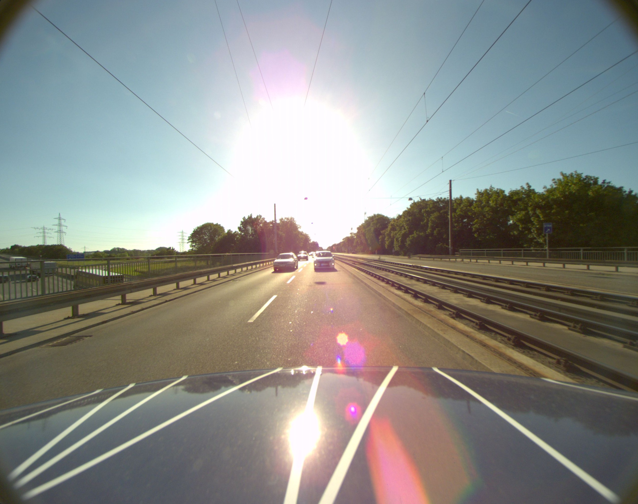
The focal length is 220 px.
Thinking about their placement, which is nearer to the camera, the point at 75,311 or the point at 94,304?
the point at 75,311

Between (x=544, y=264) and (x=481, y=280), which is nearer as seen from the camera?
(x=481, y=280)

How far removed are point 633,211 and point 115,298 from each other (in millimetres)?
32154

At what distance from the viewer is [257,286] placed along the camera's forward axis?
1079 cm

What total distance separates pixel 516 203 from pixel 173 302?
3444cm

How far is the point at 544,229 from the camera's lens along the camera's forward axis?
1946 centimetres

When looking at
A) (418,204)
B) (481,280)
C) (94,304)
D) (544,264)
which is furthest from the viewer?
(418,204)

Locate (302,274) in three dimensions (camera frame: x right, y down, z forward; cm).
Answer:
(-122, 138, 1544)

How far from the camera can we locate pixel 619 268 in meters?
12.1

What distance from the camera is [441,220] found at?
3890 cm

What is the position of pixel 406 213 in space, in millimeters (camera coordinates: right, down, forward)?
(20213, -9648, 52868)

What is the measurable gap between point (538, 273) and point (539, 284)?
7.27 meters

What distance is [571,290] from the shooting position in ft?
23.9

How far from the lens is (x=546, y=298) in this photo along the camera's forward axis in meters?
7.01

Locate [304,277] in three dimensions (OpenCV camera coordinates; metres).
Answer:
(-0.97, 1.42, 13.89)

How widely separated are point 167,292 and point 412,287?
10.3 metres

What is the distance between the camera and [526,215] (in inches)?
897

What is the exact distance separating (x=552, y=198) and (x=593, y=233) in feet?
13.6

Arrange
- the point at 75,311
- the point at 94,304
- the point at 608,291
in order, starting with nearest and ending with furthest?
the point at 75,311 → the point at 94,304 → the point at 608,291

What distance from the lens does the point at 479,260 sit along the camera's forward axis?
2665cm

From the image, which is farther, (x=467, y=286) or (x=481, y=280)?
(x=481, y=280)

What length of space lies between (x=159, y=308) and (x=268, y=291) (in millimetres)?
3761

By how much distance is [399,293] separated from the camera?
795cm
